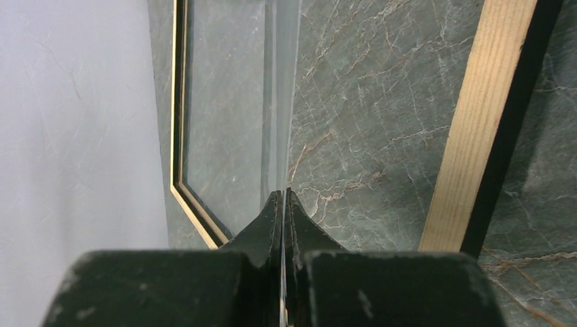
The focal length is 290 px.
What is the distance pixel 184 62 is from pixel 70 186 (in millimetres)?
397

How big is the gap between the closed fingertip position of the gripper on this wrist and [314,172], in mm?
61

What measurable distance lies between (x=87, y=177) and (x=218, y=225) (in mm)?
431

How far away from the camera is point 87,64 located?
0.651 metres

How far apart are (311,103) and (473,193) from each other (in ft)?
0.405

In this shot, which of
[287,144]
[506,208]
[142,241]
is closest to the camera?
[506,208]

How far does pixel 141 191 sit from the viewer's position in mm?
675

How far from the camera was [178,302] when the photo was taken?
3.1 centimetres

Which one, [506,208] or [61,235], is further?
[61,235]

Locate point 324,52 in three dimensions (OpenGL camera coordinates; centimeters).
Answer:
(2.5, 7.3, -19.1)

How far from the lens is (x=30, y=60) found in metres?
0.598

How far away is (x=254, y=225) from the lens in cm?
9.8

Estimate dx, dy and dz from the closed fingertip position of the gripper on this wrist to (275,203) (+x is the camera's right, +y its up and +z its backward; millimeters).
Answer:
(-3, 1, 28)

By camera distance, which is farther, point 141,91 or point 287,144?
point 141,91

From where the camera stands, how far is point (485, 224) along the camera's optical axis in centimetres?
11.6

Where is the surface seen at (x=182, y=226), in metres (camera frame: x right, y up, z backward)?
(-0.182, -0.108, -0.511)

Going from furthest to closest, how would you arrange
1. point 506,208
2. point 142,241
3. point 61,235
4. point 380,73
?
point 142,241
point 61,235
point 380,73
point 506,208

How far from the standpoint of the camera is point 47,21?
623mm

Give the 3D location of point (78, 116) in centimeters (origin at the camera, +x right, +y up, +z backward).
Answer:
(-44.9, 10.4, -62.9)

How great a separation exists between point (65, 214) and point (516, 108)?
733mm

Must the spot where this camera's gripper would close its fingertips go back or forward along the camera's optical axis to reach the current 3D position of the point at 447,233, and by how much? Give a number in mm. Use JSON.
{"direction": "back", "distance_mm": 36}

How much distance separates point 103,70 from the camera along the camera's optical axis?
666mm

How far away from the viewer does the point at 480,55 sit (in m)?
0.100

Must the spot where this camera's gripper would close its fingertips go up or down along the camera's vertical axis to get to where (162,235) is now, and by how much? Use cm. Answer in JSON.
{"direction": "down", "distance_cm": 14.8}

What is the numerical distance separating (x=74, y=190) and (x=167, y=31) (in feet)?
1.243

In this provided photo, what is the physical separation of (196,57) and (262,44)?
181mm

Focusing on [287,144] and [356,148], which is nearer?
[356,148]
